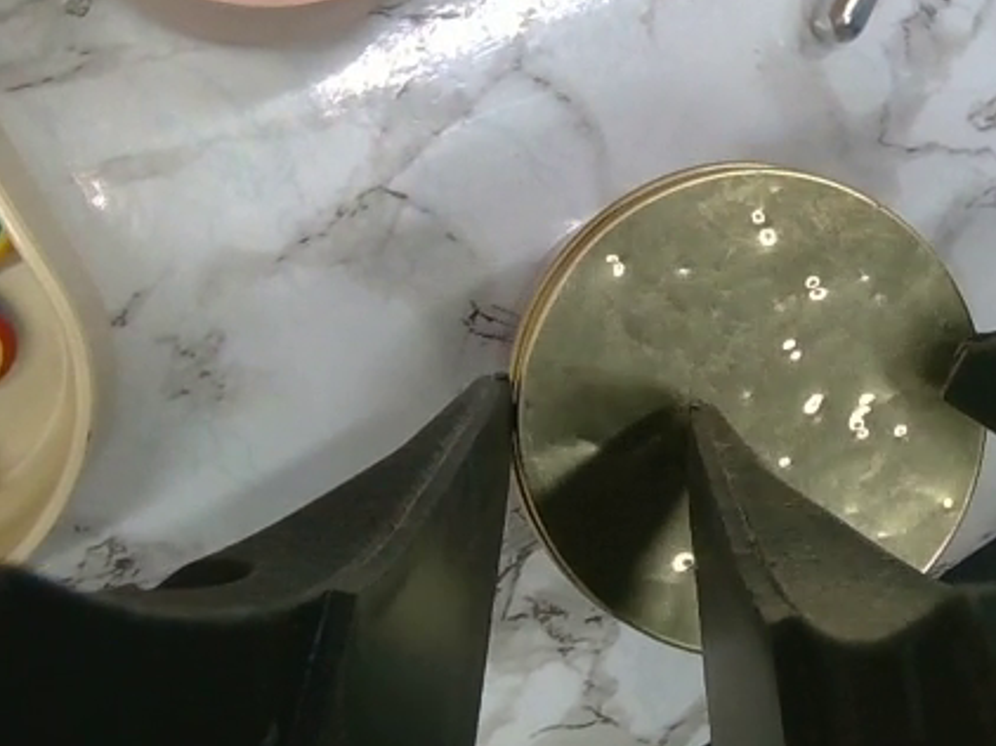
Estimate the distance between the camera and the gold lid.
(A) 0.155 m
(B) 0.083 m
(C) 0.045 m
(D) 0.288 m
(A) 0.155 m

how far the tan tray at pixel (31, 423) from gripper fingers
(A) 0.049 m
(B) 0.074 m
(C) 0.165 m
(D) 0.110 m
(D) 0.110 m

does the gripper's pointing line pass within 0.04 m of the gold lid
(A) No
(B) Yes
(B) Yes

